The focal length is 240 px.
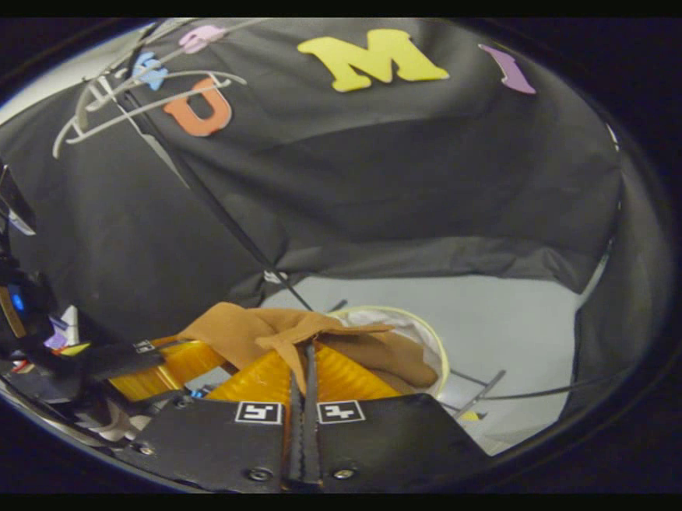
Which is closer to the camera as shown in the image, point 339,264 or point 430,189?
point 430,189

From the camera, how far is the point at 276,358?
0.116m

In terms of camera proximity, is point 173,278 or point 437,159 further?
point 173,278

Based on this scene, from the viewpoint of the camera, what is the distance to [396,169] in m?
0.727

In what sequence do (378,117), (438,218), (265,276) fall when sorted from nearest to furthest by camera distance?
(378,117) < (438,218) < (265,276)

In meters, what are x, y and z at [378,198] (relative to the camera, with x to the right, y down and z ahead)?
(0.145, -0.237, 0.840)

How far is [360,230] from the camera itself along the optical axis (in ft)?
3.244

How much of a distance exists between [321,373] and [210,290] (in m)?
1.284

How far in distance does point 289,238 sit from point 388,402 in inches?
40.04

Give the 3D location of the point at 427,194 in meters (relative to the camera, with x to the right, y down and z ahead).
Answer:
(0.321, -0.253, 0.777)

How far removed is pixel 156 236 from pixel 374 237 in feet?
3.132

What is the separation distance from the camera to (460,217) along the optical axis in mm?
817

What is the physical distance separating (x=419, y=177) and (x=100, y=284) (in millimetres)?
1526

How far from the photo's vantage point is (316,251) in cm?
107.9

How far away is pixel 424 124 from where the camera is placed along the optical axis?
56.1 centimetres

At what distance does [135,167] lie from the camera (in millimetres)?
546

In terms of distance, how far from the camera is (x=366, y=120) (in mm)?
600

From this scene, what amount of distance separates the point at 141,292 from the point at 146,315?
14.7 centimetres

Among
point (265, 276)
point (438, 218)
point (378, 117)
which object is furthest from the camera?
point (265, 276)

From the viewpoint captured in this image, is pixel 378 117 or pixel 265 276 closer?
pixel 378 117

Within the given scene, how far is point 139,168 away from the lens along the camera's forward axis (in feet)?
1.828

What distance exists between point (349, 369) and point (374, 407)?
4.1 centimetres

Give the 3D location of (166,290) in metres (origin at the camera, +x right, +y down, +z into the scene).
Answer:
(-0.930, 0.199, 0.996)
